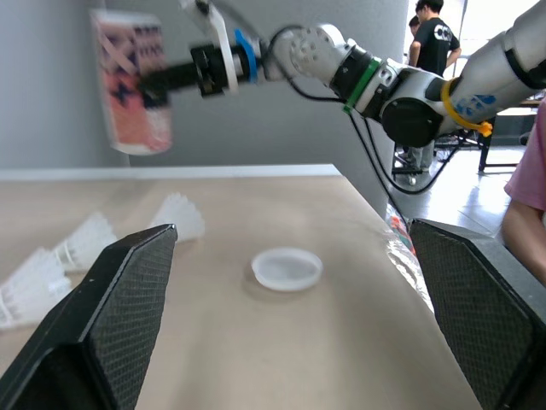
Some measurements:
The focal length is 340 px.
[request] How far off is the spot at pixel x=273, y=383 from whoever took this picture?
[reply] about 212 millimeters
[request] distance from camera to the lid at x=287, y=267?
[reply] about 337 millimeters
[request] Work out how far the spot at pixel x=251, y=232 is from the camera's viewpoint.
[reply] about 421 millimeters
